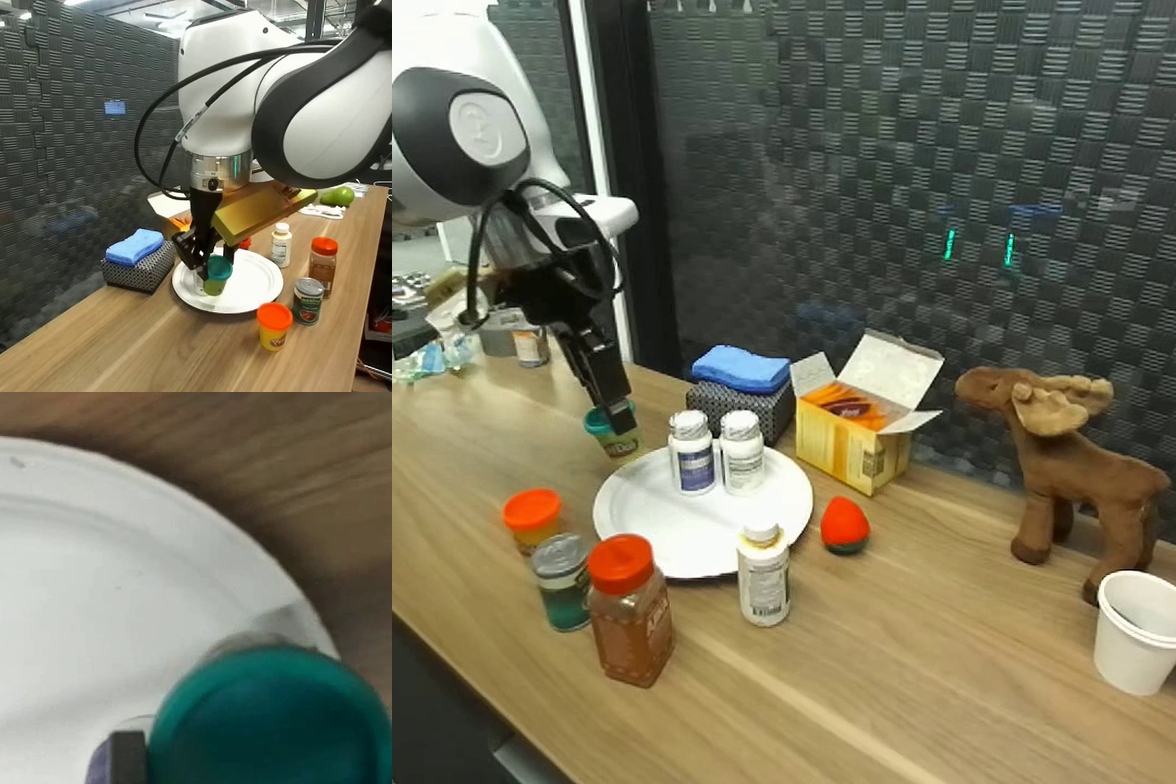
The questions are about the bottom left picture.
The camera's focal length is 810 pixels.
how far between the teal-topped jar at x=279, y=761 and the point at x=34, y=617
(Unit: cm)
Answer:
Roughly 11.9 centimeters
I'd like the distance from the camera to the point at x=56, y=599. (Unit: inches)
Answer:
Roughly 9.9 inches
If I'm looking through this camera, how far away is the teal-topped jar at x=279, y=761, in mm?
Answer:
Roughly 160 millimeters
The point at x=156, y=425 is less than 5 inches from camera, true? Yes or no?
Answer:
No
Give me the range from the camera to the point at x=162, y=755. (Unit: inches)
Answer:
Roughly 6.2 inches
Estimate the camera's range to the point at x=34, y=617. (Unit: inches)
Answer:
Roughly 10.0 inches
